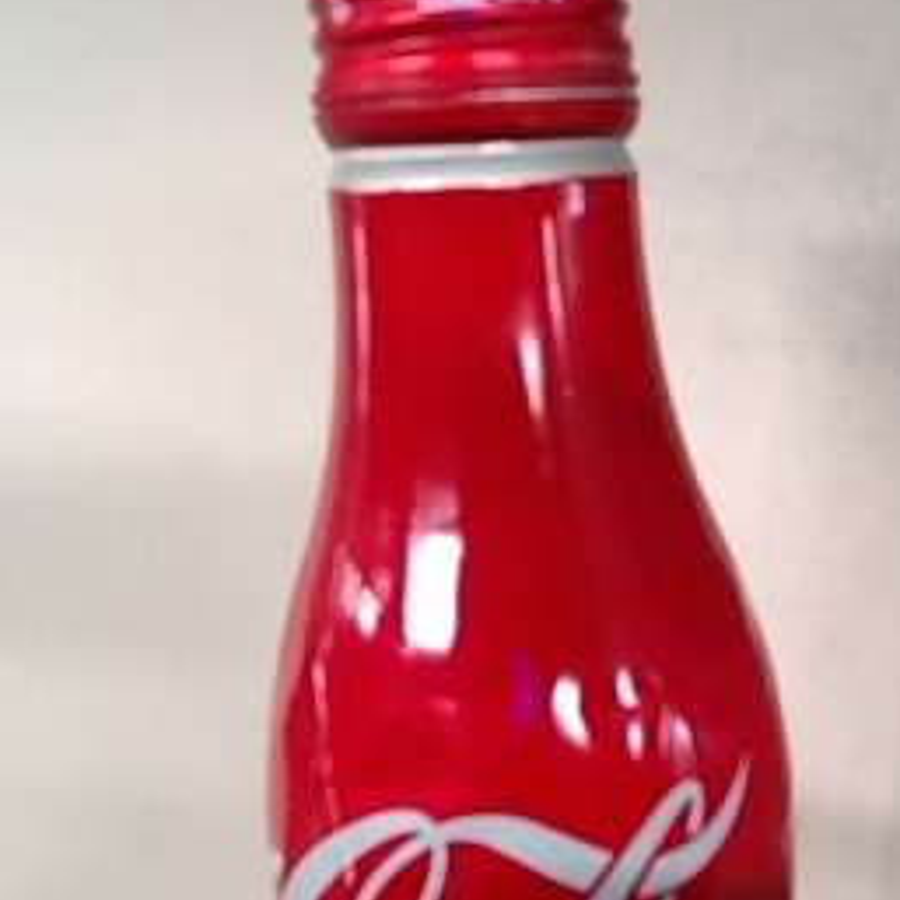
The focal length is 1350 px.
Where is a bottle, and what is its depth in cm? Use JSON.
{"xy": [530, 782], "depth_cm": 10.1}
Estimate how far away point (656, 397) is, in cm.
10.8
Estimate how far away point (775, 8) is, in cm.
22.0
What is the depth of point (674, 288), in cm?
22.6
